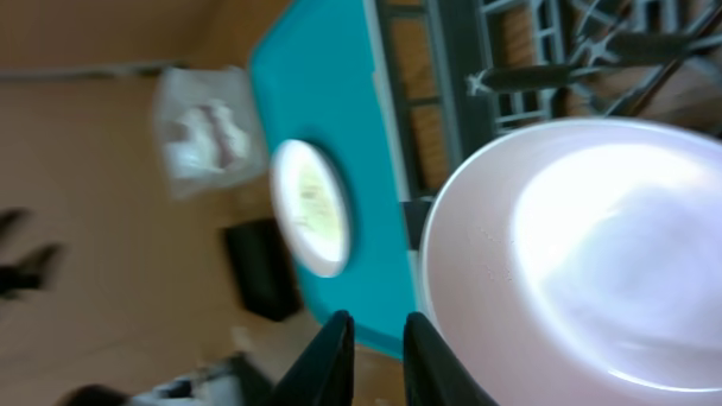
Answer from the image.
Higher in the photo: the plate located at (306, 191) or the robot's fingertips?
The plate located at (306, 191).

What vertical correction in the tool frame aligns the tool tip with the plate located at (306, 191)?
Down 14.8 cm.

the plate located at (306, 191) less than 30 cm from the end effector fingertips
No.

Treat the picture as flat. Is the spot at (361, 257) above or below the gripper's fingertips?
Above.

